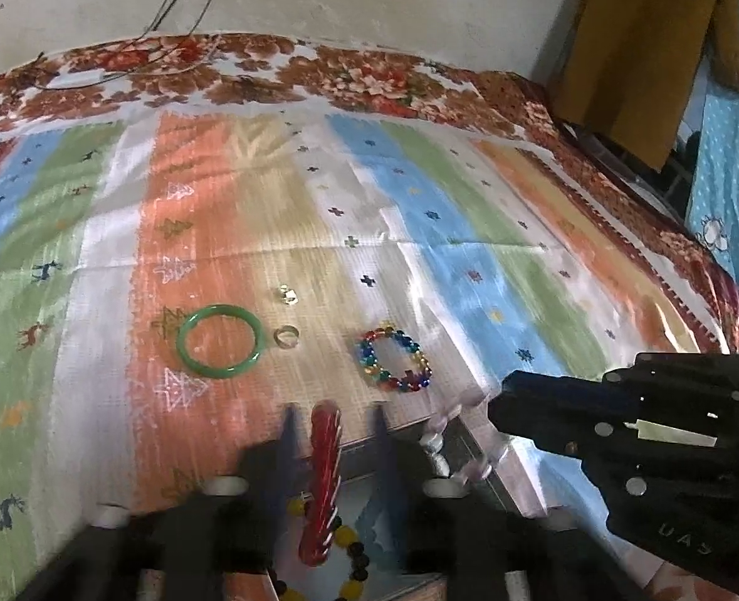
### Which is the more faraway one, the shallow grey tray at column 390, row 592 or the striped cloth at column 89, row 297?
That's the striped cloth.

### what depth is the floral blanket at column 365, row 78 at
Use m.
0.862 metres.

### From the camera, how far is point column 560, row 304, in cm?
About 47.3 centimetres from the camera.

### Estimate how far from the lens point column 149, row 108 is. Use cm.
57.2 centimetres.

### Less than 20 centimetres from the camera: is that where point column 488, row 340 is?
no

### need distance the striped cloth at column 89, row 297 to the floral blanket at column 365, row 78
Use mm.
Estimated: 842 millimetres.

